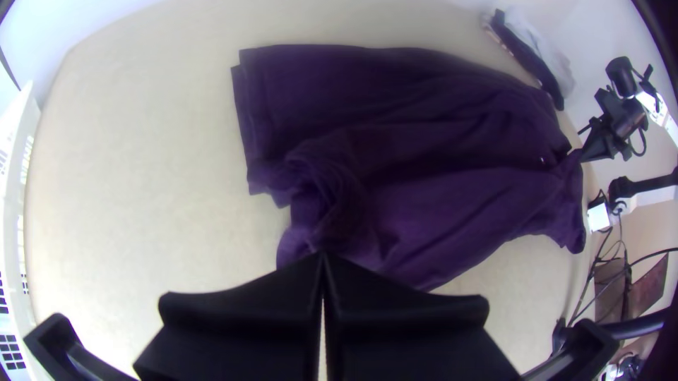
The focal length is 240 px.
Tell me the distance from the camera to the t-shirt @ (x=438, y=162).

Approximately 0.20m.

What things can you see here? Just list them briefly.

Purple cloth, pale table, black grippers, cables, white slotted plastic

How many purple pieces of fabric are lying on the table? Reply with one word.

One

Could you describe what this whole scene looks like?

A crumpled dark purple garment or cloth lies on a pale cream table, seen from above through a wide-angle camera. The camera's own black gripper reaches in from the bottom, and another dark gripper is touching the fabric at the right. White slotted plastic shows along the left edge, and cables hang at the lower right.

